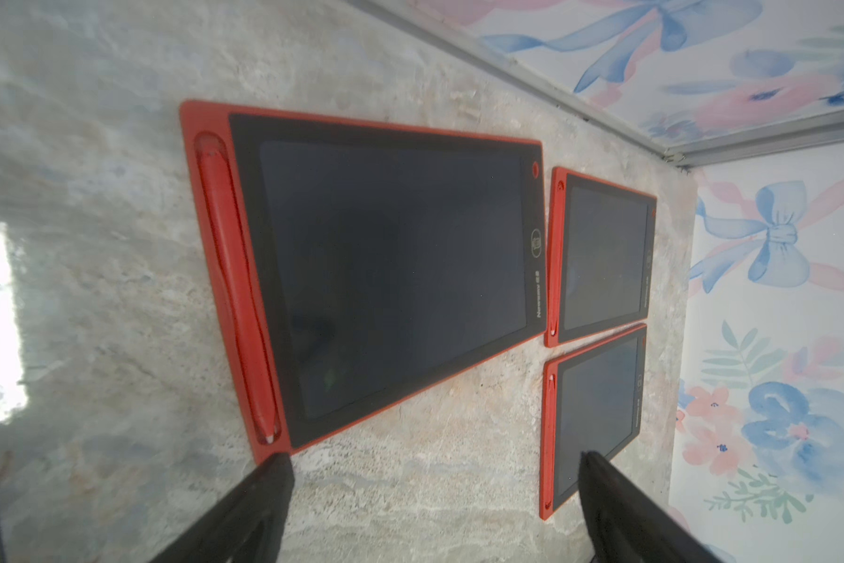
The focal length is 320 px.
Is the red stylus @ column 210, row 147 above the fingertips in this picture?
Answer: Yes.
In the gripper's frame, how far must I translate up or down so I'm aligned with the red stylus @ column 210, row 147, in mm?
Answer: The TCP, moving up or down in the gripper frame to center on the red stylus @ column 210, row 147, needs to go 78 mm up.
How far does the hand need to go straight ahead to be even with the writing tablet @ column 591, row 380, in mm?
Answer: Ignoring sideways offset, the writing tablet @ column 591, row 380 is ahead of the fingertips along the gripper's axis by 191 mm.
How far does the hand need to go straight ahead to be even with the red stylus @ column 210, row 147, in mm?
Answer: Ignoring sideways offset, the red stylus @ column 210, row 147 is ahead of the fingertips along the gripper's axis by 70 mm.
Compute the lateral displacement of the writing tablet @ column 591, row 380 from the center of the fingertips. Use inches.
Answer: The lateral move that lines the hand up with the writing tablet @ column 591, row 380 is 6.4 in to the right.
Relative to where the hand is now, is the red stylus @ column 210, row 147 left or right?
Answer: In this image, the red stylus @ column 210, row 147 sits on the gripper's left.
